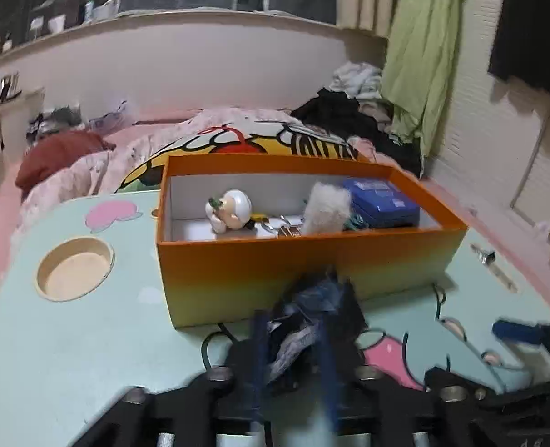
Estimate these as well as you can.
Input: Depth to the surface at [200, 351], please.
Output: 0.147 metres
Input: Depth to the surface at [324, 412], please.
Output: 0.124 metres
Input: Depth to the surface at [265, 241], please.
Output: 0.134 metres
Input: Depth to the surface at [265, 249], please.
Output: 0.136 metres
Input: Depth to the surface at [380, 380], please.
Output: 0.070 metres
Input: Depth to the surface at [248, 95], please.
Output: 1.243 metres
